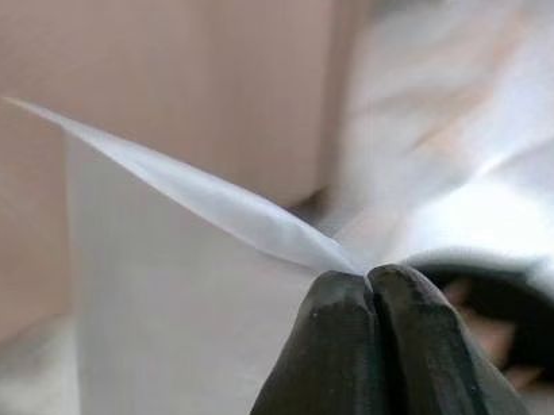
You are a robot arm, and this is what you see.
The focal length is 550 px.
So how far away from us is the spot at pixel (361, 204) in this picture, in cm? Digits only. 77.8
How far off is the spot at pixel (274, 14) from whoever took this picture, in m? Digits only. 0.372
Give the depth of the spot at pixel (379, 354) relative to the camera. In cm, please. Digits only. 6.8
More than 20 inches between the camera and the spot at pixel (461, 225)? Yes
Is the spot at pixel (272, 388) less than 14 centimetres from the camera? Yes
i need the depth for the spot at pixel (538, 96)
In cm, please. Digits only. 81.9
